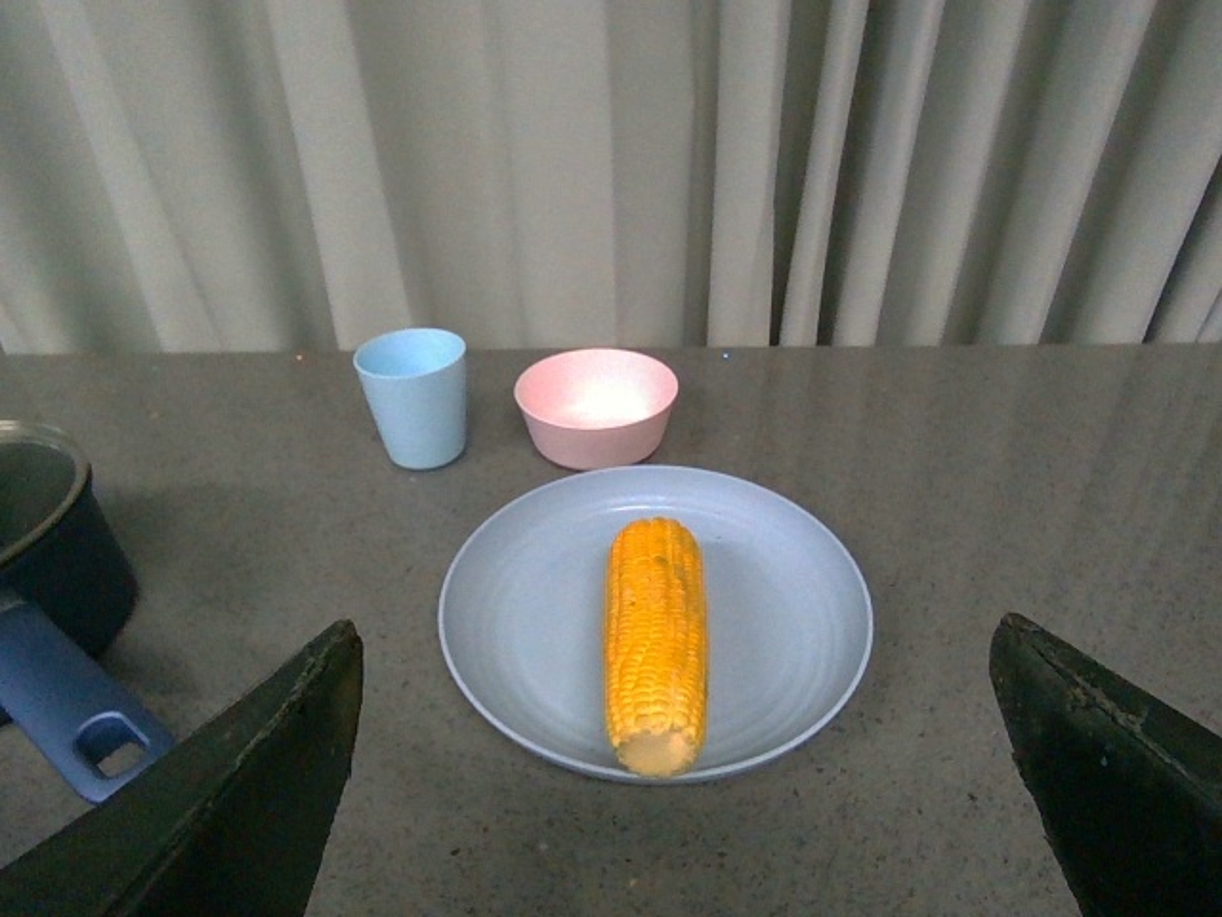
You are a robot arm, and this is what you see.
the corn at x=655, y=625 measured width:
4.6 cm
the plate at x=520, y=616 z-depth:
41.8 cm
